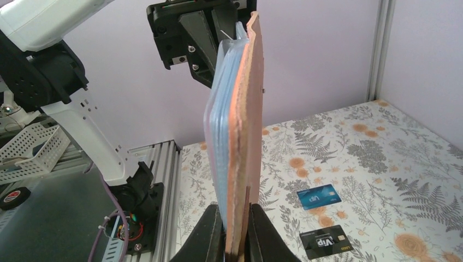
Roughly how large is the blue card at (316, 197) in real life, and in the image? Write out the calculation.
Physical span ≈ 8.4 cm
Endpoints: (301, 201), (336, 192)
Span in the image = √((336 − 301)² + (201 − 192)²) = 36 px
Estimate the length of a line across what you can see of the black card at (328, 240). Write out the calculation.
Physical span ≈ 8.4 cm
Endpoints: (304, 246), (347, 237)
Span in the image = √((347 − 304)² + (246 − 237)²) = 44 px
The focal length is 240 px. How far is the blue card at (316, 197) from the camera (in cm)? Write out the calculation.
Depth = focal length × physical span ÷ span in the image = 240 × 8.4 ÷ 36 = 56.0 cm
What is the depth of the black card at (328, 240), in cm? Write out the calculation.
Depth = focal length × physical span ÷ span in the image = 240 × 8.4 ÷ 44 = 45.8 cm
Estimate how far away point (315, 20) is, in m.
0.68
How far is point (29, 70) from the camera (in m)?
0.32
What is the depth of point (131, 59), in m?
0.67
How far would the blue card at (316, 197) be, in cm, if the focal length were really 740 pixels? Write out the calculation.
Depth = focal length × physical span ÷ span in the image = 740 × 8.4 ÷ 36 = 172.7 cm
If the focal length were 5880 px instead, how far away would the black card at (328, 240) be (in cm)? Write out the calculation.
Depth = focal length × physical span ÷ span in the image = 5880 × 8.4 ÷ 44 = 1122.5 cm
